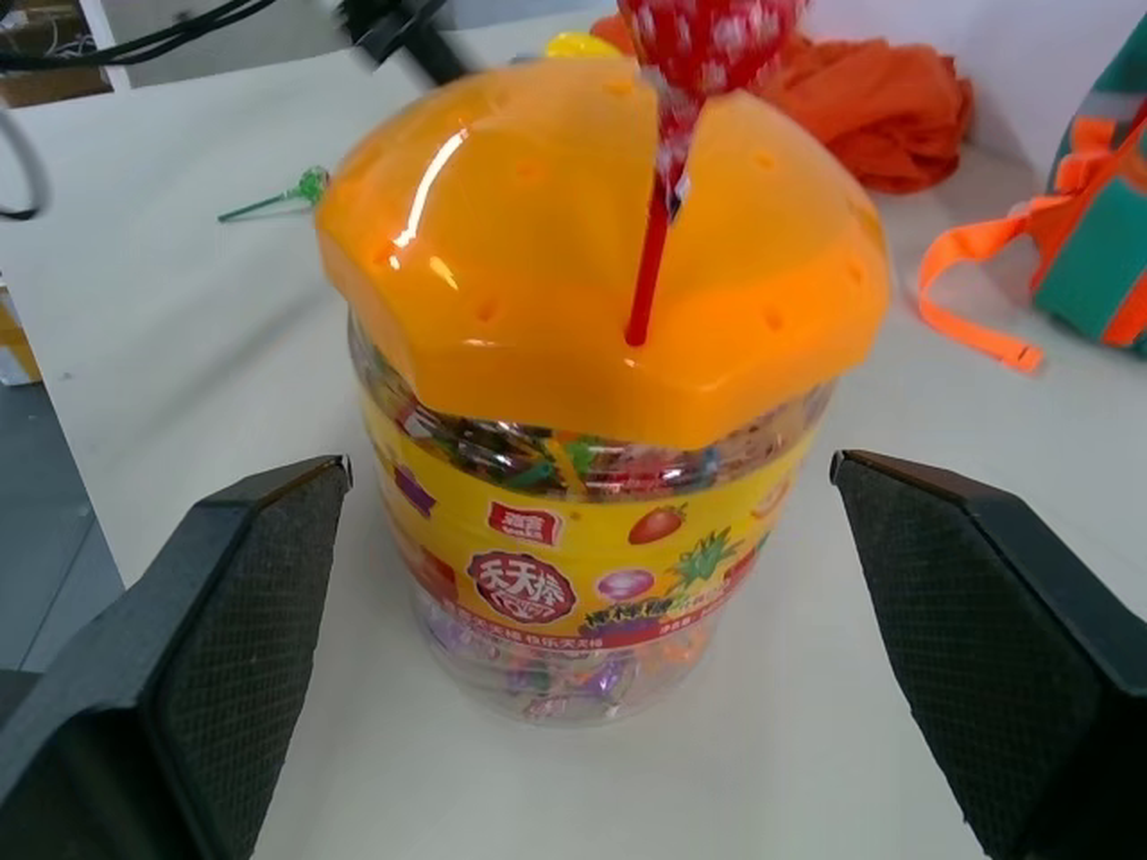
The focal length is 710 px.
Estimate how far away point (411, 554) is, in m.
0.229
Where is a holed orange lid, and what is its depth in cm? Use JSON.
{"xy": [592, 215], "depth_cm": 14.4}
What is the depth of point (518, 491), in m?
0.170
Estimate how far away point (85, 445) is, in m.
0.366
